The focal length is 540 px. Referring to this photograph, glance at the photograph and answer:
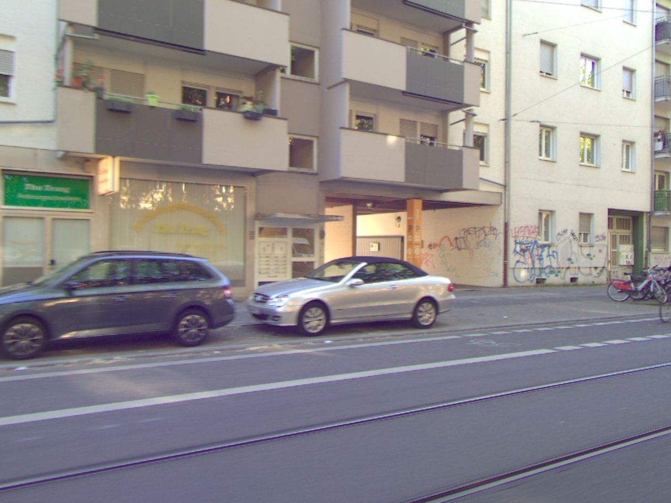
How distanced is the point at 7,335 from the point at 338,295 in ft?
18.1

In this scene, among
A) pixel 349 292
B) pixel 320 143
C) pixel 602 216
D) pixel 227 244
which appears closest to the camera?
pixel 349 292

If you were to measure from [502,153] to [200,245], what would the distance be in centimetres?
1303

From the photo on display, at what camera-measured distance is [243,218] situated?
624 inches

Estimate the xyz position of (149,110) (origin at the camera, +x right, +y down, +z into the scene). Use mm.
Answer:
(-4484, -3261, 12701)

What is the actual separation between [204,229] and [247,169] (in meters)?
2.14

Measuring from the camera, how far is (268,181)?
16.3 m

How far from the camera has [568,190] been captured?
80.3ft

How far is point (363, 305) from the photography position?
34.9 ft

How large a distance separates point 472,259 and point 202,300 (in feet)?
53.5

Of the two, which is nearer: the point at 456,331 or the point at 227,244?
the point at 456,331

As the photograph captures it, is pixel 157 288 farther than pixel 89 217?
No

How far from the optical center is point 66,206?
514 inches

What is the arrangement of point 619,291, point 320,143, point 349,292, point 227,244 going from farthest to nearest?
point 619,291 → point 320,143 → point 227,244 → point 349,292

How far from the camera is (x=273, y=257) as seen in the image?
1637 centimetres

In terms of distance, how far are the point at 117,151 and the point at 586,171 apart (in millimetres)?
20864

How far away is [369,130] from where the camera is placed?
16459 mm

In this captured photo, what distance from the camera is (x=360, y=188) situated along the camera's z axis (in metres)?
18.2

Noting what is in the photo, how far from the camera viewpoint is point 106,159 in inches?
484

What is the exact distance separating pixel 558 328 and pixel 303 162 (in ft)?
30.8

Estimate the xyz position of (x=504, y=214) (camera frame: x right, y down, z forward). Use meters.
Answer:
(6.70, -1.42, 22.16)

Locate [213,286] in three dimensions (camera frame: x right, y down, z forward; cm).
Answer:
(-205, 57, 899)

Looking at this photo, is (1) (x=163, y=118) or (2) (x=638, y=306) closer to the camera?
(1) (x=163, y=118)
